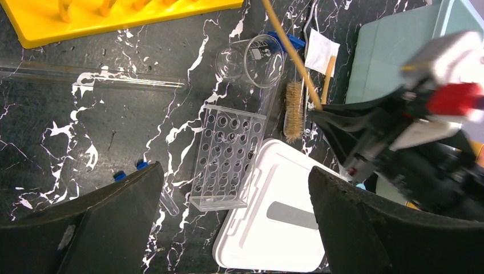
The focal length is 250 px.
The teal bin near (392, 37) is located 413 millimetres from the end effector's fingertips.
Along the gripper's pointing direction, the yellow test-tube rack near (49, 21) lies ahead of the fingertips by 126 millimetres.
The white lid appears at a camera distance of 419 millimetres.
